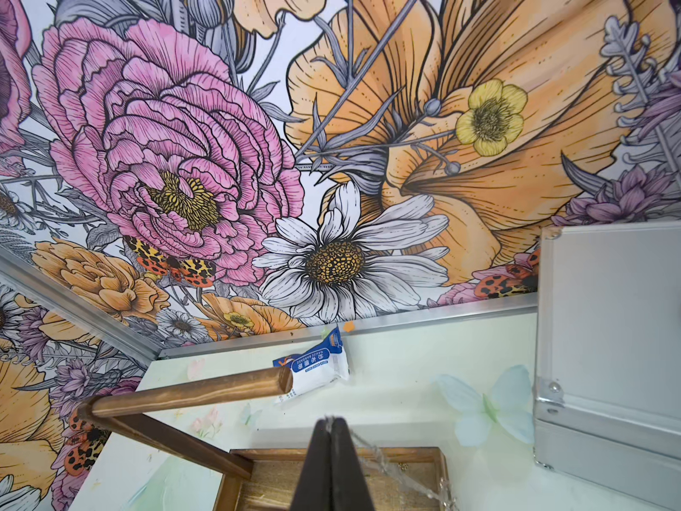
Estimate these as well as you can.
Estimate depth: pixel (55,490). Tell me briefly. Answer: 546 mm, roughly.
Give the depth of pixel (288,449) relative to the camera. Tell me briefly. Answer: 383 mm, roughly.
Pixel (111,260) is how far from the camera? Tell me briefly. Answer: About 515 mm from the camera.
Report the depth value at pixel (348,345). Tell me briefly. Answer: I'd say 487 mm.
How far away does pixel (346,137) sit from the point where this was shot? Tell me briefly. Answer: Maybe 309 mm.
